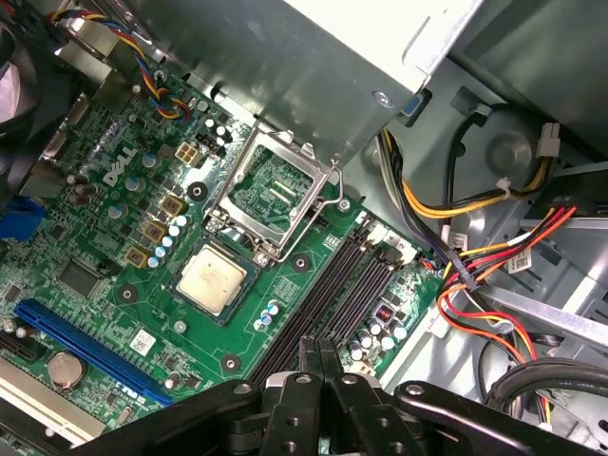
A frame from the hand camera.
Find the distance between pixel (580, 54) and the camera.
16.9 cm
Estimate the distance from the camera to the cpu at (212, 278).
22.0 cm
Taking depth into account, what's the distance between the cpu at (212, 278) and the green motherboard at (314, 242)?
6.4 cm
